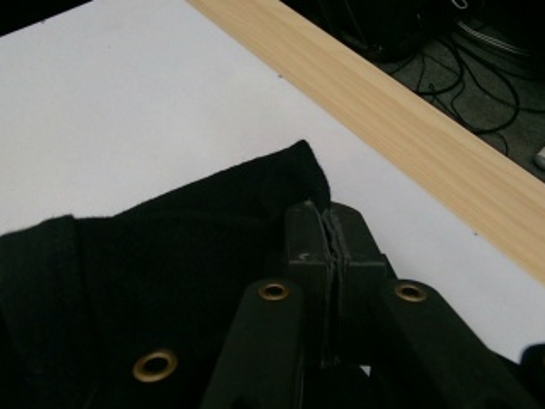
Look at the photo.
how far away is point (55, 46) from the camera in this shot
33.7 centimetres
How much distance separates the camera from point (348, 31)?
129.0 centimetres
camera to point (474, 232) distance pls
24.4 centimetres
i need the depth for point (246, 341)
6.0 centimetres
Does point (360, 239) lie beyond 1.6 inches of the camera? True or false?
true
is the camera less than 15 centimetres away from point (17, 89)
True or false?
false
